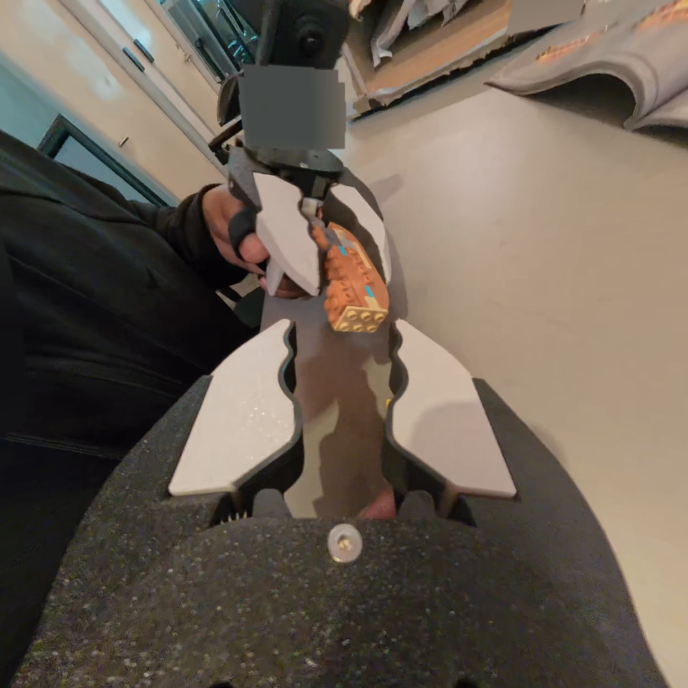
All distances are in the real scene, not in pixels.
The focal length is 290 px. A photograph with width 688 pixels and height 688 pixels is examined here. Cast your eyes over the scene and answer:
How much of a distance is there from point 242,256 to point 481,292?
6.18 inches

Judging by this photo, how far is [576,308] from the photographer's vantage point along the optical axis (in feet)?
0.51

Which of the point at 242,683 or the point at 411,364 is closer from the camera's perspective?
the point at 242,683

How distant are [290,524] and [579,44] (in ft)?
1.24

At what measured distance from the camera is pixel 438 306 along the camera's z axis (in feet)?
0.66

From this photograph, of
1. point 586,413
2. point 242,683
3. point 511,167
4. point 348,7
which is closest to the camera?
point 242,683

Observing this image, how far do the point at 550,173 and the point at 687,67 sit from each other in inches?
2.79

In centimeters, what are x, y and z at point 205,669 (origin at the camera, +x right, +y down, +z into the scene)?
(-1.8, 4.2, 3.7)

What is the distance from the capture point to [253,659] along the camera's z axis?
0.04m

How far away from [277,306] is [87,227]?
160 millimetres

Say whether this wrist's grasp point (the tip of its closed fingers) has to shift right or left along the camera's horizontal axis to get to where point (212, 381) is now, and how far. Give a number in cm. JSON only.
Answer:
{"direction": "left", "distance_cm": 4.0}

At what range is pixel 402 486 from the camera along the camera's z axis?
0.243 ft

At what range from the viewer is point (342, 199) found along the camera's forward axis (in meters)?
0.19

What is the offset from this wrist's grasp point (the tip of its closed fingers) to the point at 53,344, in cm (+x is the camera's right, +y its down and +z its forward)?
(-17.4, 1.0, 3.0)

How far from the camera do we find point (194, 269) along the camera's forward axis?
32.2 centimetres

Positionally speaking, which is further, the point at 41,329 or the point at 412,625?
the point at 41,329

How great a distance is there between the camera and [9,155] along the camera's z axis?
0.720 feet

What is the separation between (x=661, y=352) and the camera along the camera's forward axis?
5.09 inches

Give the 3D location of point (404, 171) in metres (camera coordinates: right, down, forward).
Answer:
(0.061, -0.174, 0.291)

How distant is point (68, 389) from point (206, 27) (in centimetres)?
183.4

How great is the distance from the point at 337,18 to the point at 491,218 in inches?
5.94

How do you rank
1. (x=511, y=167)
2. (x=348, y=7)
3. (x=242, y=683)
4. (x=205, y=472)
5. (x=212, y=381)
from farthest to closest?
1. (x=511, y=167)
2. (x=348, y=7)
3. (x=212, y=381)
4. (x=205, y=472)
5. (x=242, y=683)

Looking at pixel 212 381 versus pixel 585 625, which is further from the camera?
pixel 212 381

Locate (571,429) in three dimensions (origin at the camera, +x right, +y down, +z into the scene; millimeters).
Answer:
(105, 39, 134)

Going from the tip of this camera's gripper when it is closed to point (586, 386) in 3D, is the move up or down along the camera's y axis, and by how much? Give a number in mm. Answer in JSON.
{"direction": "down", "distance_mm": 30}

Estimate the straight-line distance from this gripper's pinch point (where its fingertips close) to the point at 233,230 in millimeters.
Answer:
102

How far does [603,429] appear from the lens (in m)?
0.13
